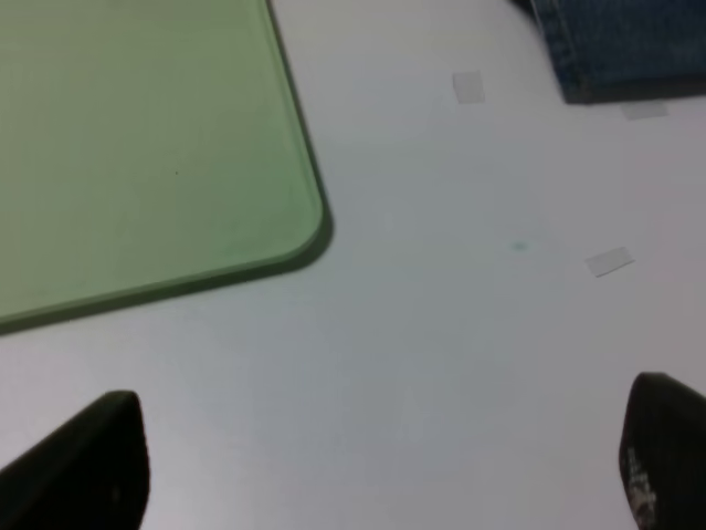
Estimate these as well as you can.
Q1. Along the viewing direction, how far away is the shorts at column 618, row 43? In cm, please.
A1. Around 46.0 cm.

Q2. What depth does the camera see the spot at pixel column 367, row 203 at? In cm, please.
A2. Around 42.1 cm.

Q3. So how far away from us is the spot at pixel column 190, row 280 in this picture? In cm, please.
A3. Around 38.6 cm.

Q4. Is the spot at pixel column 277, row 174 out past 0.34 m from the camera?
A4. Yes.

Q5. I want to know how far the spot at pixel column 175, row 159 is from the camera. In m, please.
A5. Around 0.429 m.

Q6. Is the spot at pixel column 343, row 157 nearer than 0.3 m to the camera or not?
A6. No.

